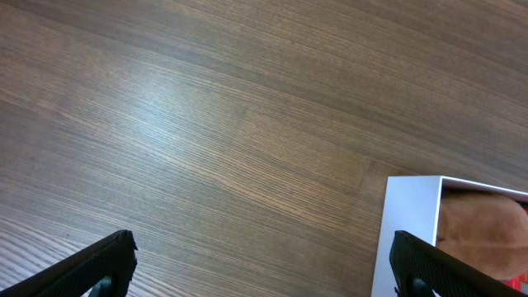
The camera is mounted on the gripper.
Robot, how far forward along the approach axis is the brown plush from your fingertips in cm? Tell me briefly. Something like 12.1 cm.
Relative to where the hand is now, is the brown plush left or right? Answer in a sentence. The answer is right.
